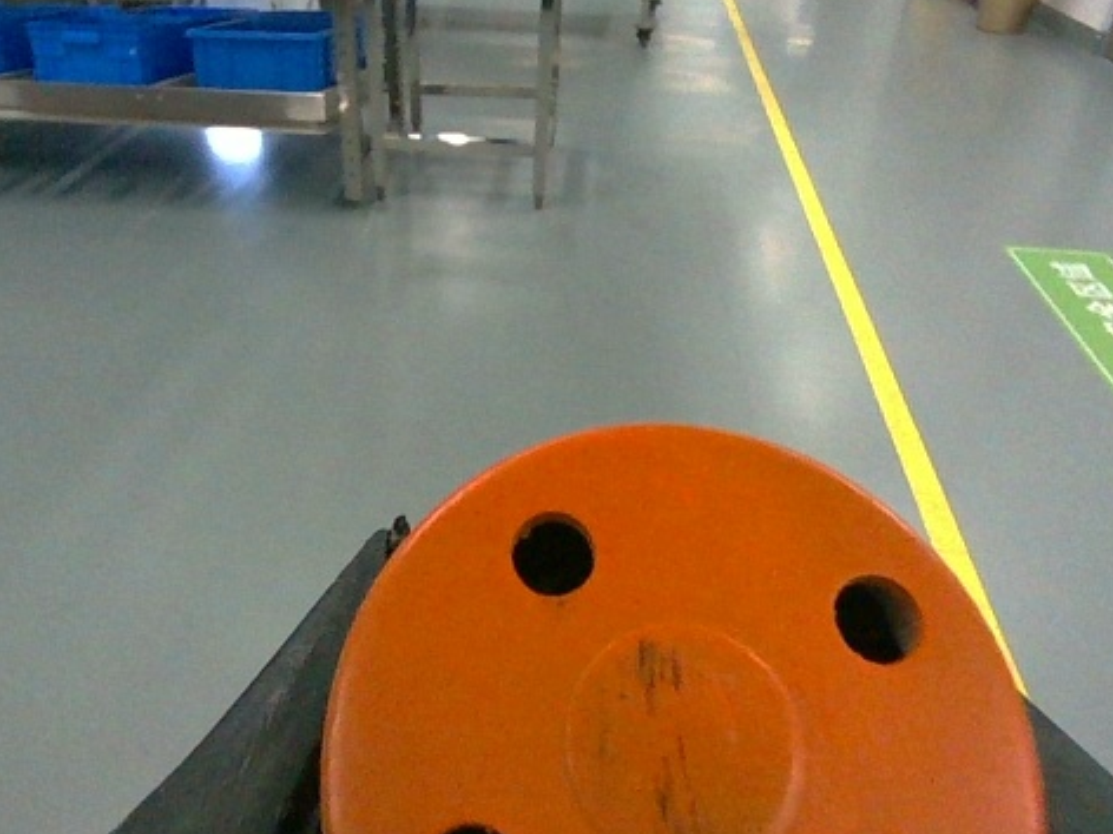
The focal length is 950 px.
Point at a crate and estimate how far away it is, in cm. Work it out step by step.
Location: (262, 50)
Opposite edges: (194, 51), (333, 51)
Span in the image = 333 - 194 = 139 px
Actual span: about 35.7 cm
Depth = focal length * actual span / span in the image = 950 * 35.7 / 139 = 244.0 cm
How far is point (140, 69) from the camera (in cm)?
251.8
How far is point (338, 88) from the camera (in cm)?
255.5
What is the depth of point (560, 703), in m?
0.066
